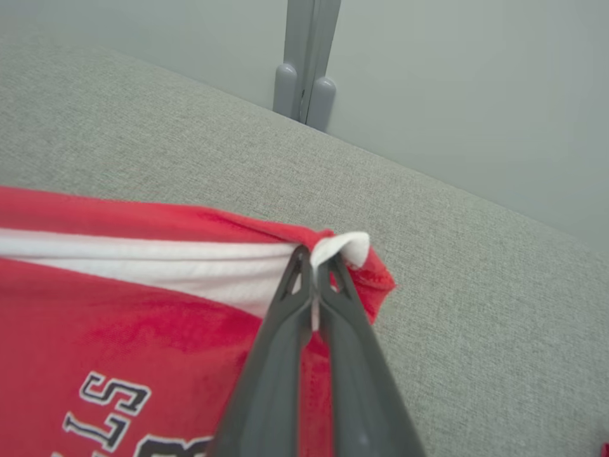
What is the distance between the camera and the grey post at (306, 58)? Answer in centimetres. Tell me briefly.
51.6 centimeters from the camera.
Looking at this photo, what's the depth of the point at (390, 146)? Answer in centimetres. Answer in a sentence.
The depth is 58.1 centimeters.
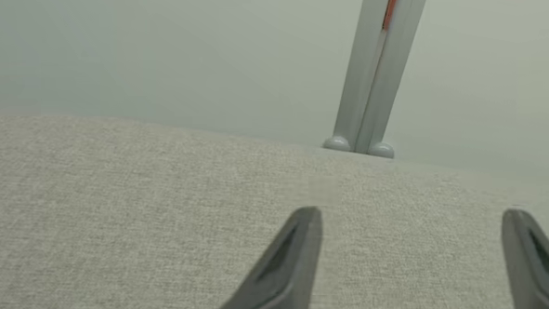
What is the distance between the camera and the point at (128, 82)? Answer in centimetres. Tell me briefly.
65.3 centimeters from the camera.
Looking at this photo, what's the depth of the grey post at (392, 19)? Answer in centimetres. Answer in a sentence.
The depth is 60.0 centimeters.
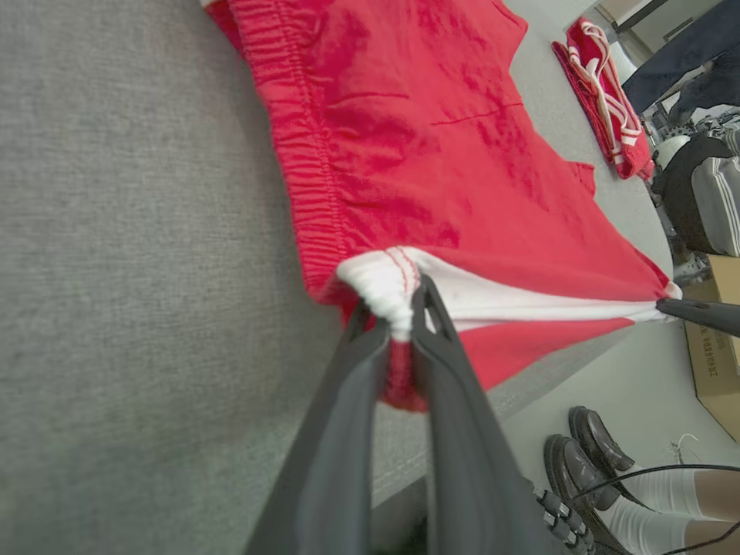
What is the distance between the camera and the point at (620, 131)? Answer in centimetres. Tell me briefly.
40.6 centimeters from the camera.
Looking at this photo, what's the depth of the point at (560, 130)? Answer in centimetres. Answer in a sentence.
The depth is 36.1 centimeters.
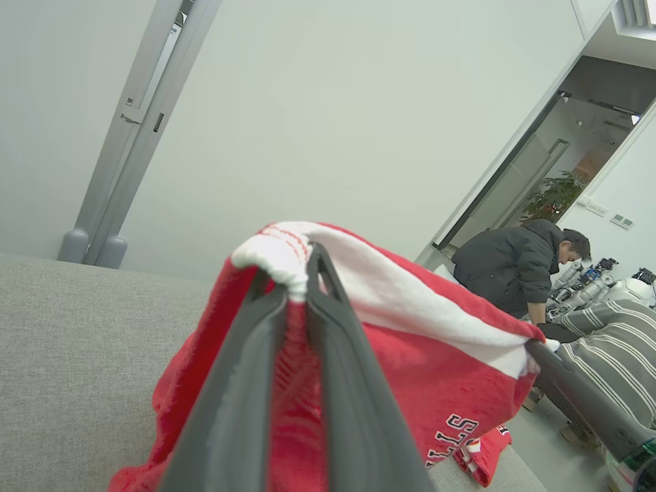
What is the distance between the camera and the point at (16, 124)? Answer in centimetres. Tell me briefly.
43.1 centimeters from the camera.
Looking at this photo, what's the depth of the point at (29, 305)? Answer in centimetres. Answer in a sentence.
The depth is 25.6 centimeters.
